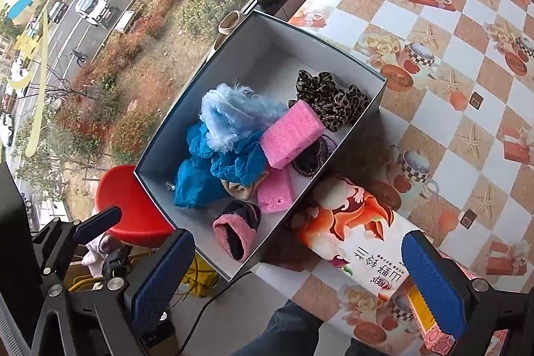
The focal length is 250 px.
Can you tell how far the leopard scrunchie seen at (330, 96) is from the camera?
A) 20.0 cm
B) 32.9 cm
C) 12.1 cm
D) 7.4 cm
B)
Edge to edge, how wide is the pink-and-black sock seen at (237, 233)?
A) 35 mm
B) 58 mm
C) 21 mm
B)
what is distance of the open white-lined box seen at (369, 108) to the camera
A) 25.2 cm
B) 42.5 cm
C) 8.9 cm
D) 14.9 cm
A)
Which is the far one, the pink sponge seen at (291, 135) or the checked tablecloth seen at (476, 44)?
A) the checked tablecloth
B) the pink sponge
A)
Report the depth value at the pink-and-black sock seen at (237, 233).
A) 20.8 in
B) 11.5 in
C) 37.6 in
B)
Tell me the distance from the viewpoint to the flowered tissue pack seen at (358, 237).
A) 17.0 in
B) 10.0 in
B)
